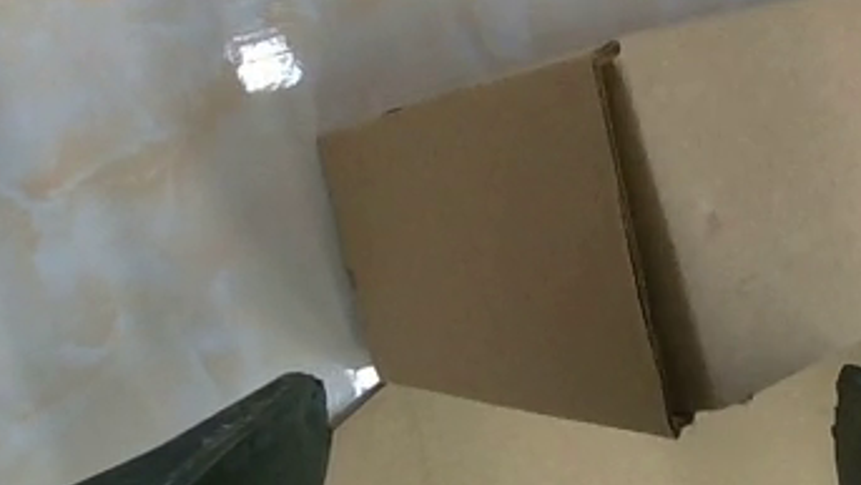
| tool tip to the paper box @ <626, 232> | 1.4 in |
